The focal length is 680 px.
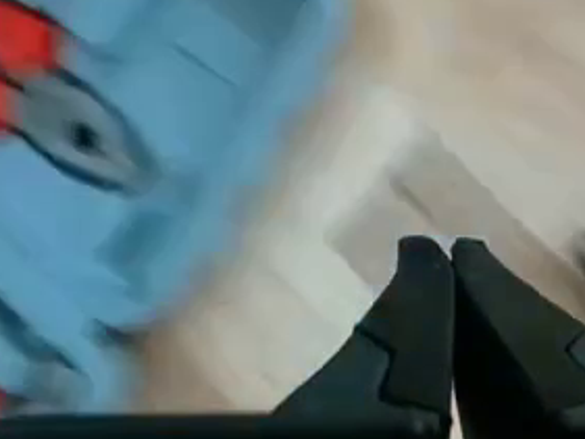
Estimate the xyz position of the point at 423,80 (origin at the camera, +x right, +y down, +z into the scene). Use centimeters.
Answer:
(3.8, -4.0, 18.7)

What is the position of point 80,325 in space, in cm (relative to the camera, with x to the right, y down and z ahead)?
(-6.1, 3.1, 21.3)

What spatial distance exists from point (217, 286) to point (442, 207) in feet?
0.251

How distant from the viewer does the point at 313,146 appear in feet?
0.667

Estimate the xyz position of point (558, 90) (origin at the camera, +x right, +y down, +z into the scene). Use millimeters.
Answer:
(71, -34, 169)

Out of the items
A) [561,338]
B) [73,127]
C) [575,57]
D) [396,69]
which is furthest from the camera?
[73,127]

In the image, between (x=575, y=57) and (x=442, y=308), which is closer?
(x=442, y=308)

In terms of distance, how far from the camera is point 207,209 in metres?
0.203

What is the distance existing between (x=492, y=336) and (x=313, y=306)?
0.131 meters

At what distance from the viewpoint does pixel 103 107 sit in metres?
0.217

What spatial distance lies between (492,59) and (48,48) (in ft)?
0.475

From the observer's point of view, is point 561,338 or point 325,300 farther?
point 325,300

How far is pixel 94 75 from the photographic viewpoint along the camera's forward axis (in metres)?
0.226

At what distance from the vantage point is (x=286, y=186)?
8.16 inches

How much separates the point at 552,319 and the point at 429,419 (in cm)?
2.5

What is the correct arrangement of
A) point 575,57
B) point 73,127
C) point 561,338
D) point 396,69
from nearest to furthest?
point 561,338, point 575,57, point 396,69, point 73,127

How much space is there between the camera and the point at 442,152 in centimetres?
18.4

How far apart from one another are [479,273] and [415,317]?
16 millimetres

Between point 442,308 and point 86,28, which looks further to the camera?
point 86,28

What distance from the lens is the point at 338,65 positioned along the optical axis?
0.655ft

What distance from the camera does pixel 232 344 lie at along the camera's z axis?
0.215 meters

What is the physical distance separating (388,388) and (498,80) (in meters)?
0.135

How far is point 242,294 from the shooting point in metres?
0.214
